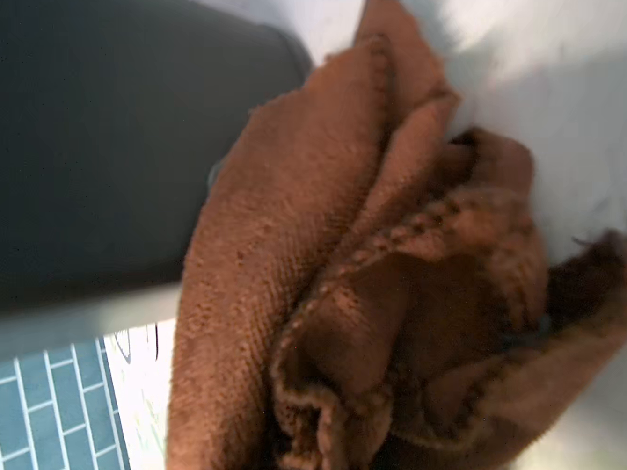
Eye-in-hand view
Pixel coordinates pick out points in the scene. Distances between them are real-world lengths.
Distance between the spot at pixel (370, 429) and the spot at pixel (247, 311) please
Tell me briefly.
Around 0.037 metres, point to point.
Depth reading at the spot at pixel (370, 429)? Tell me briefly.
The depth is 0.068 metres.
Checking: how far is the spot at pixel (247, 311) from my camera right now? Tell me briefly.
That's 0.073 metres.
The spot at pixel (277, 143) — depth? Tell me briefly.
Roughly 0.081 metres from the viewpoint.
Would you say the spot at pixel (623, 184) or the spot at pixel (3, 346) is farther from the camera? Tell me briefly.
That's the spot at pixel (3, 346).
